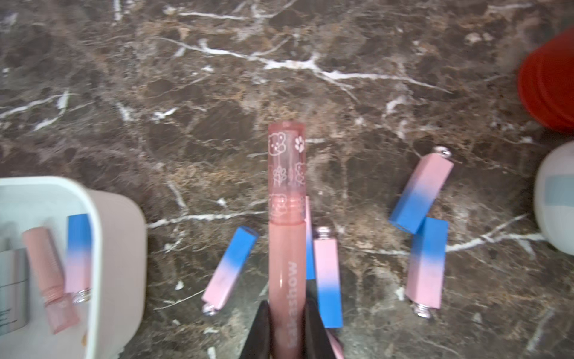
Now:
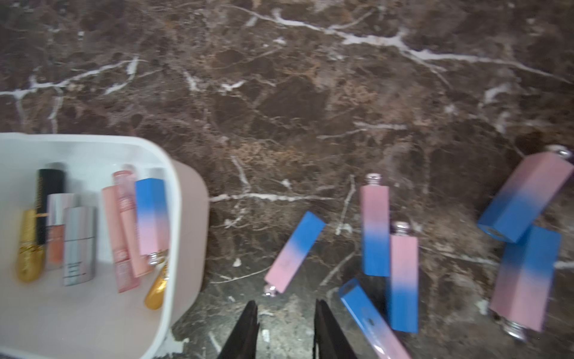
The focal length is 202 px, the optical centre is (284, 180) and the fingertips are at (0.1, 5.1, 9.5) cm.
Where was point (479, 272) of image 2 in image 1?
[395, 263]
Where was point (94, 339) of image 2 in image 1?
out of view
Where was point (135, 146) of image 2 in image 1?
[54, 185]
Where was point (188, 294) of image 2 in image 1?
[126, 325]
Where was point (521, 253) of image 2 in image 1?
[420, 242]
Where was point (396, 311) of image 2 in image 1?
[324, 310]
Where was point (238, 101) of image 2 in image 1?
[172, 128]
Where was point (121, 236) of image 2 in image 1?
[53, 276]
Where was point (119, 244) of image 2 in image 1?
[51, 284]
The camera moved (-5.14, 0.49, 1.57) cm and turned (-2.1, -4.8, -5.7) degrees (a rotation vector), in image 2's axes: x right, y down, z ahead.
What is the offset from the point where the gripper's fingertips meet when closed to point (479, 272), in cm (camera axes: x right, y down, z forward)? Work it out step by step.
Same point in image 1: (395, 263)
Lens distortion: small
With the camera's turn undone = (395, 263) rotated by (2.1, 4.8, 5.7) degrees = (407, 270)
Disparity in x = 407 - 479 = -72 px
Pixels from centre = 407 - 284 = 123 px
Depth = (focal length × move right - pixels from centre × move ahead) / disparity = (202 × (-5.14) - 123 × 1.57) / (-72) = (-1038.28 - 193.11) / (-72) = -1231.39 / (-72) = 17.1 cm
Right of the camera ≈ 16.6 cm
Down from the camera ≈ 7.3 cm
Offset = (right, down, depth) - fingertips = (16.6, 7.3, 17.1) - (0.1, 5.1, 9.5) = (16.5, 2.2, 7.6) cm
Between the fingers? no
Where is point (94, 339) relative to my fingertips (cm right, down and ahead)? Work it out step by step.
Same point in image 1: out of view, so can't triangulate
Depth by eye ≈ 17.2 cm
Right of the camera ≈ -16.3 cm
Down from the camera ≈ 12.7 cm
Offset = (right, down, depth) - fingertips = (-16.3, 12.7, 17.2) - (0.1, 5.1, 9.5) = (-16.4, 7.6, 7.7) cm
Between the fingers? no
